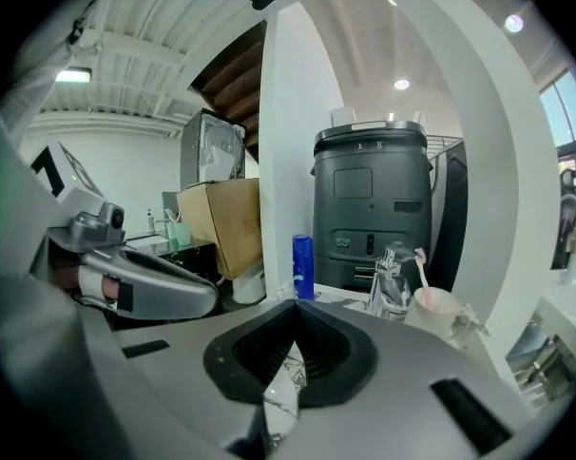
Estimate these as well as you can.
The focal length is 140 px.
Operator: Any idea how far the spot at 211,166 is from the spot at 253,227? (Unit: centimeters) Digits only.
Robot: 94
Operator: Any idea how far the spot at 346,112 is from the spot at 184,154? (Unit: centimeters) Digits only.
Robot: 188
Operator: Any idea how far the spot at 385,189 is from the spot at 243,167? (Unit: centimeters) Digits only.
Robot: 150
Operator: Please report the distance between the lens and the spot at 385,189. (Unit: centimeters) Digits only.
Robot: 48
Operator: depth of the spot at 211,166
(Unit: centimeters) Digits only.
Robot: 122
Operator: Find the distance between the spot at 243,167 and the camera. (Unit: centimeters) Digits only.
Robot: 156
